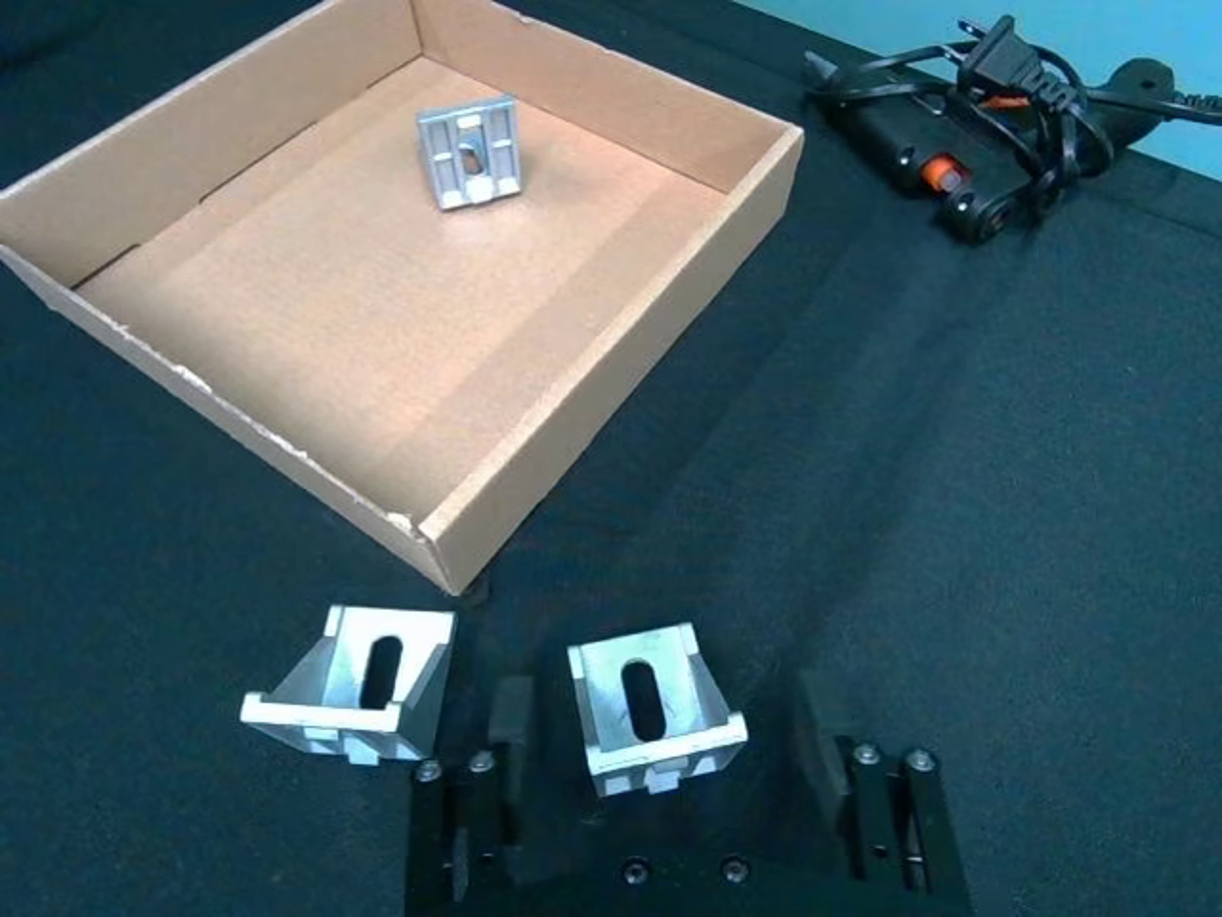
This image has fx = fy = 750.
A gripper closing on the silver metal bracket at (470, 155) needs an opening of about 4 cm.
